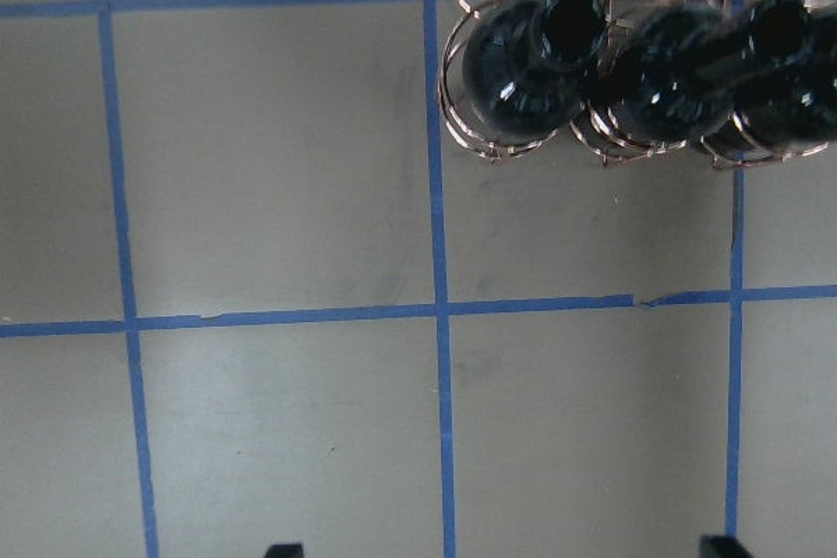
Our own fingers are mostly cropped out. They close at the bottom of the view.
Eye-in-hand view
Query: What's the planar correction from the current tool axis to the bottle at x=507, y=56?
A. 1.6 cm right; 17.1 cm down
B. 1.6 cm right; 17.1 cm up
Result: B.
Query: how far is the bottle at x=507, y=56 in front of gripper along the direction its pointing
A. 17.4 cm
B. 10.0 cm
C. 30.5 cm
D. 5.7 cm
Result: A.
